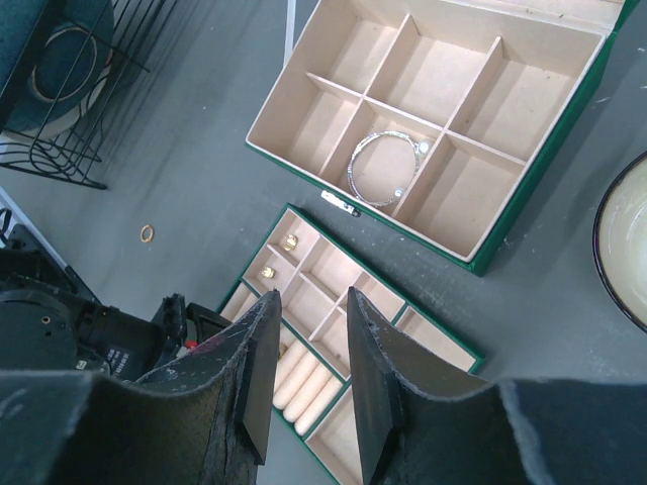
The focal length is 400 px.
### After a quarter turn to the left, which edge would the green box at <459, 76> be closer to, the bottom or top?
Top.

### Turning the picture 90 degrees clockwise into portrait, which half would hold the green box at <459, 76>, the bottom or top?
Bottom.

